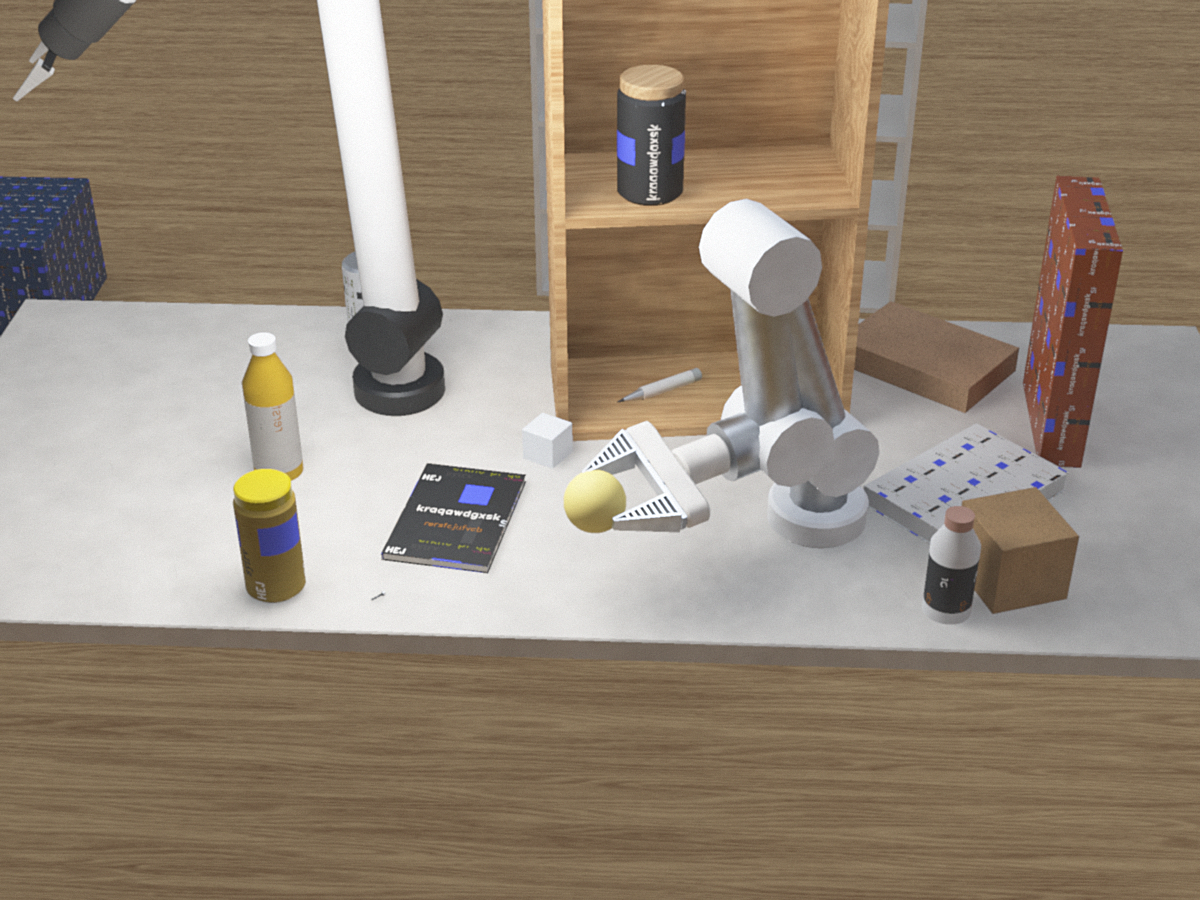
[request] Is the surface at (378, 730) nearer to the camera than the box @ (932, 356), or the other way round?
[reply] The box @ (932, 356).
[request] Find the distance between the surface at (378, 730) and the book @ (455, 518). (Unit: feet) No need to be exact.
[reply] 3ft.
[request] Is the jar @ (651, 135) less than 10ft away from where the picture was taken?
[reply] Yes.
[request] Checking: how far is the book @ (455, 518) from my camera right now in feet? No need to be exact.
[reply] 6ft.
